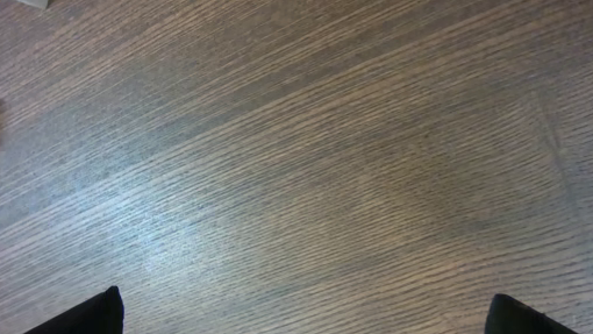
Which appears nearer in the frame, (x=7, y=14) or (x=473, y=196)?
(x=473, y=196)

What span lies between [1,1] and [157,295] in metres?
0.202

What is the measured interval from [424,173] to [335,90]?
0.204 ft

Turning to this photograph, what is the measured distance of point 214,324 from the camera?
21.6 cm

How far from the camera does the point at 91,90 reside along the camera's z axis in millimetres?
224

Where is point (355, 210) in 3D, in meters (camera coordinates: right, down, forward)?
(0.031, 0.022, 0.196)

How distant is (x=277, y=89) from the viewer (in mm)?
201

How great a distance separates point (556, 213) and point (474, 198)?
0.124 feet

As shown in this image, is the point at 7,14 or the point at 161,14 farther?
the point at 7,14

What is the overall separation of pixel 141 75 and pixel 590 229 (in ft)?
0.807

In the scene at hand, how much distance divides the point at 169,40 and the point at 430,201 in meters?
0.166

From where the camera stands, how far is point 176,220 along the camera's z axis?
8.55 inches

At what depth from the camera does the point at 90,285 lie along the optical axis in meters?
0.231

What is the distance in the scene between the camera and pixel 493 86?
0.179m

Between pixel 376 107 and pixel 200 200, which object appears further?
pixel 200 200

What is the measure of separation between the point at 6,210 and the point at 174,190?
0.119 m

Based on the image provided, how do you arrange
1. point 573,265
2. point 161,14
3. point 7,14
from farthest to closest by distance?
1. point 7,14
2. point 161,14
3. point 573,265

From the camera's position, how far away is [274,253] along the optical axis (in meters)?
0.206

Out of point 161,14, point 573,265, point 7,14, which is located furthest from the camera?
point 7,14

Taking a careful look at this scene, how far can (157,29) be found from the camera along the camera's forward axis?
0.700 feet

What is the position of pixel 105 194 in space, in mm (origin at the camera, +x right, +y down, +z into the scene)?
(-114, 17, 226)

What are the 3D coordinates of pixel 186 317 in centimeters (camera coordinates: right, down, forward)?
(-6.4, 8.7, 21.9)

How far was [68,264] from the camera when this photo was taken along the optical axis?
0.234 meters
